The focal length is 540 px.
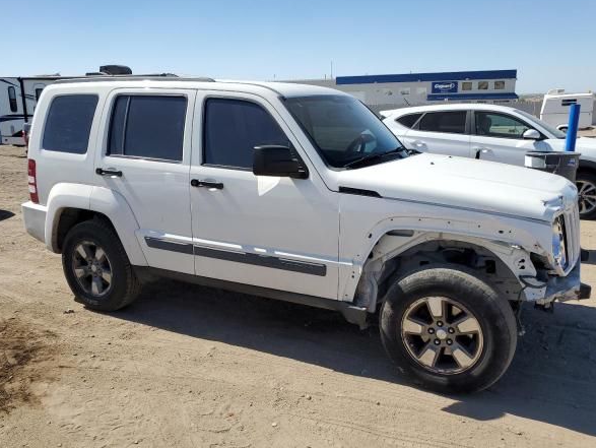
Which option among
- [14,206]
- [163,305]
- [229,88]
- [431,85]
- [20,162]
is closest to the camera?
[229,88]

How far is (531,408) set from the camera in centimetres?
349

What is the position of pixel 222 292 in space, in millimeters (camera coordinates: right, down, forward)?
(-792, 717, 5680)

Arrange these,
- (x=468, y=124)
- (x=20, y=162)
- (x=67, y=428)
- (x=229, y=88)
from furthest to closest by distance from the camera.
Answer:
(x=20, y=162), (x=468, y=124), (x=229, y=88), (x=67, y=428)

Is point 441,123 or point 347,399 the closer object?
point 347,399

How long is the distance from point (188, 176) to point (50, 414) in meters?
1.96

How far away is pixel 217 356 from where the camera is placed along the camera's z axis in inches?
169

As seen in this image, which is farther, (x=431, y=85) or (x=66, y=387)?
(x=431, y=85)

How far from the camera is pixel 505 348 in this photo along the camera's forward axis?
134 inches

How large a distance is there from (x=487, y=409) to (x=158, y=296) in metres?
3.48

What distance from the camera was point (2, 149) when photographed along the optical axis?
24.0 meters

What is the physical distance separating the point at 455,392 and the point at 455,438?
0.45 meters

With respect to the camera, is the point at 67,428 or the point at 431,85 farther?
the point at 431,85

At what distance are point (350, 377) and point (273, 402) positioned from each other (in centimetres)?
64

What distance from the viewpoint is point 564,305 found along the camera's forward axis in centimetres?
515

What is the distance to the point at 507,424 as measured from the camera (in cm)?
333

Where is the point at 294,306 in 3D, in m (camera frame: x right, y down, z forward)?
(-0.03, 0.80, 5.23)

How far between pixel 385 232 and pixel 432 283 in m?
0.46

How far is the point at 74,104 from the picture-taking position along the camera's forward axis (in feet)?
16.7

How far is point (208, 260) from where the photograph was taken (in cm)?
441

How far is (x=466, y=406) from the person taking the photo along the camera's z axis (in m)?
3.53

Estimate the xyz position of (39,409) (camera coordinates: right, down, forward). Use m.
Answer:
(-1.72, 1.23, 3.58)

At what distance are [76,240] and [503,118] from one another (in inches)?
261
